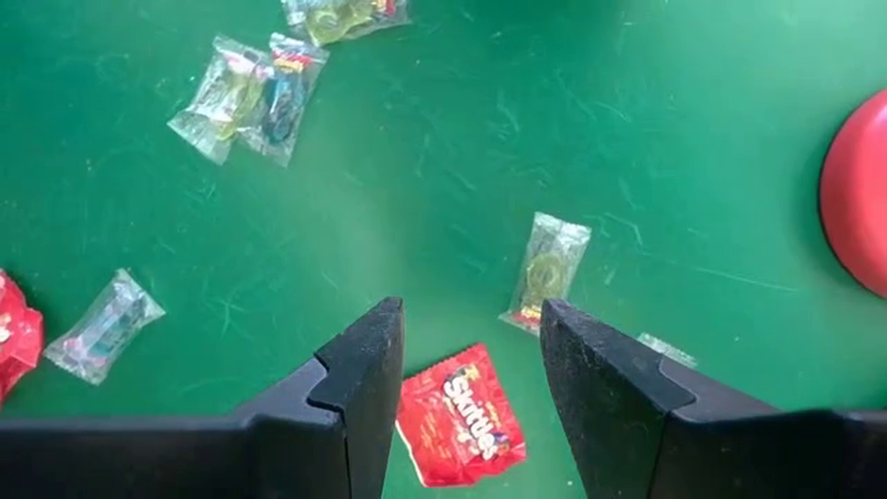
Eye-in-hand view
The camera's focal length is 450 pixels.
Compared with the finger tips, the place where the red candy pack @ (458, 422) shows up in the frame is lower.
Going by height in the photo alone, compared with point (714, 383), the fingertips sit higher.
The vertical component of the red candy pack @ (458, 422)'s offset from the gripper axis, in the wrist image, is 15 centimetres down.
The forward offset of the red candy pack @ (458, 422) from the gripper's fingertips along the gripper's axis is 13 centimetres.
